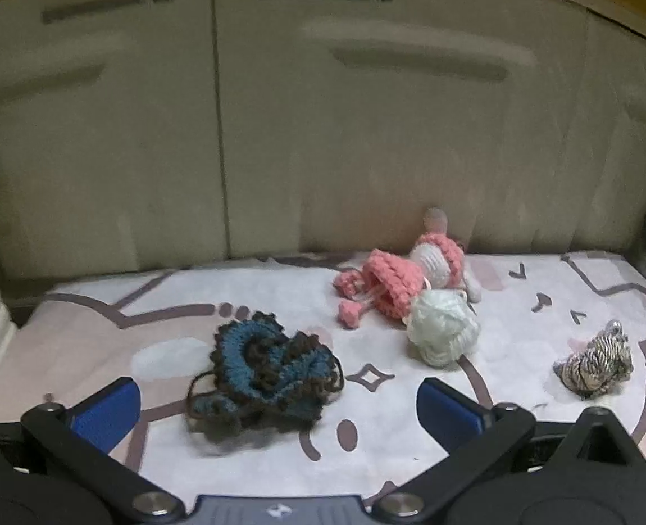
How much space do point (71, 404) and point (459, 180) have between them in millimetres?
392

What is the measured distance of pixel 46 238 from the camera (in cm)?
34.3

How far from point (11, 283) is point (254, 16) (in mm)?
359

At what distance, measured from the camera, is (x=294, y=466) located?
0.23 metres

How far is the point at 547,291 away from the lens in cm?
40.4

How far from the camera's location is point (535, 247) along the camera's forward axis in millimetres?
461

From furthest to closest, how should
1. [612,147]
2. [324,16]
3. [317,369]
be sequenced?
[612,147], [324,16], [317,369]

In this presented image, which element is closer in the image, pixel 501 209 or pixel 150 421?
pixel 150 421

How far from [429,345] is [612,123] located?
0.34 meters

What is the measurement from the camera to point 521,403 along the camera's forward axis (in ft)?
0.93

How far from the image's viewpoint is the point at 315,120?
0.34m

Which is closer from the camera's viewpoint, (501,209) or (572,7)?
(572,7)

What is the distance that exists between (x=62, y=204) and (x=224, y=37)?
20.8cm

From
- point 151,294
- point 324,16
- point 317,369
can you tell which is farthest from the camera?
point 151,294

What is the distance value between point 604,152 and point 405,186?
0.26 metres

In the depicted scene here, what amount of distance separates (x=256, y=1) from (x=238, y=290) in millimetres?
243

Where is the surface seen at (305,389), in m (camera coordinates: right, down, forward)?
(-0.010, 0.076, 0.244)

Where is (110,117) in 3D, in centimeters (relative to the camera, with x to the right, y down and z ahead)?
(-17.0, -12.2, 29.6)

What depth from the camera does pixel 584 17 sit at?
29.8 cm

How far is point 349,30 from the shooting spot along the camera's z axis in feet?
0.96

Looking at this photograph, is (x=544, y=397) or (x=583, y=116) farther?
(x=583, y=116)

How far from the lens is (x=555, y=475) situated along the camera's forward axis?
0.06m

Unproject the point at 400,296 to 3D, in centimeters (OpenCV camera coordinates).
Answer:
(6.3, 2.7, 33.3)
